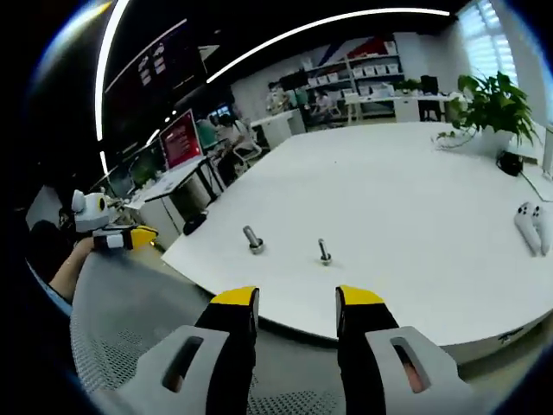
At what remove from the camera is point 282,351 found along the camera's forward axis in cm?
21.6

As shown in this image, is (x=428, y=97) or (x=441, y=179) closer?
(x=441, y=179)

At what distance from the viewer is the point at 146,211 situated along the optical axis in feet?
5.691

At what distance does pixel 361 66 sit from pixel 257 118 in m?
3.961

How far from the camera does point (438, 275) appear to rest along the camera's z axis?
0.700 ft

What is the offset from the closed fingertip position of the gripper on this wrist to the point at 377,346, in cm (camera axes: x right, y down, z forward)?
(2.0, -0.6, -8.2)

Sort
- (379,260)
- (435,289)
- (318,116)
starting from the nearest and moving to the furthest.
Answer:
1. (435,289)
2. (379,260)
3. (318,116)

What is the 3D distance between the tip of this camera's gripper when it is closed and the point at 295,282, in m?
0.209

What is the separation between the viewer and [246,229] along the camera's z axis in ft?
1.282

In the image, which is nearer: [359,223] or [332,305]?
[332,305]

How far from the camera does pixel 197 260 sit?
46.3cm

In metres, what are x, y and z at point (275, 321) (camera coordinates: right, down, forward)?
(-0.022, 0.189, 0.262)

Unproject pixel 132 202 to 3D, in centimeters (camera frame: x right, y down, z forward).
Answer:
(-261.3, -8.3, 223.3)

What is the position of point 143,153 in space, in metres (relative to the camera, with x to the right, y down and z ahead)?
(-3.923, -1.460, 3.605)

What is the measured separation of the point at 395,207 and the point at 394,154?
1.096 ft

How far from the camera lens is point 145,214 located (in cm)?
173.1

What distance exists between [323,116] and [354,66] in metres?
1.935

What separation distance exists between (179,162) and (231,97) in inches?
240.43

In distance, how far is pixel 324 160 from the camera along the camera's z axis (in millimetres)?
742

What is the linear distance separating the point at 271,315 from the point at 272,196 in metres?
0.417

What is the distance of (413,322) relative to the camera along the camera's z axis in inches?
7.01

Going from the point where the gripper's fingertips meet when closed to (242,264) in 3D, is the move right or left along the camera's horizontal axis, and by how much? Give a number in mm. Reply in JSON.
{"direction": "left", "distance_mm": 118}

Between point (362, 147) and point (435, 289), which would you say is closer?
point (435, 289)

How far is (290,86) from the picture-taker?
11.904 feet

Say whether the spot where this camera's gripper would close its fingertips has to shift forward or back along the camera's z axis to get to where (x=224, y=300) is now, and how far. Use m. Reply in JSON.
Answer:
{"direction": "back", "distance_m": 0.042}

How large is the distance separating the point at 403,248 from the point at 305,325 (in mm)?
223

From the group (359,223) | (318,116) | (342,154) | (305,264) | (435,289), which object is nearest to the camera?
(435,289)
